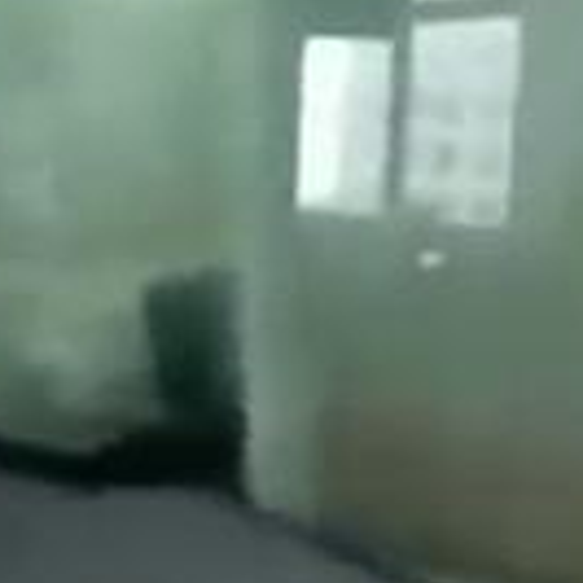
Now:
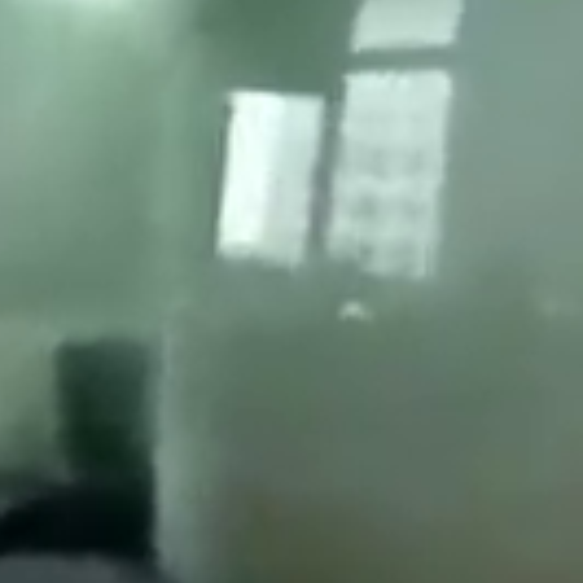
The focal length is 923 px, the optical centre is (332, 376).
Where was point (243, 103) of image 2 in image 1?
[312, 53]
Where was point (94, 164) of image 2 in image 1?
[169, 116]
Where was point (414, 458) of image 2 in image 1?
[496, 387]
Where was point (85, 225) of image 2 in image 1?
[163, 177]
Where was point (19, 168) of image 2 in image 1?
[95, 125]
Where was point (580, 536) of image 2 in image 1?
out of view
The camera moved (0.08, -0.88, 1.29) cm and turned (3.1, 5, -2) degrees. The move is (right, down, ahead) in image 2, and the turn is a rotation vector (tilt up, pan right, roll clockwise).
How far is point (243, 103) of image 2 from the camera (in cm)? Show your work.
In image 1: (312, 53)
Lens distortion: too large to triangulate
Estimated depth ≈ 59.2 cm
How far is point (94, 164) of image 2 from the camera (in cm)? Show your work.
In image 1: (169, 116)
Lens distortion: too large to triangulate
Estimated depth ≈ 69.6 cm
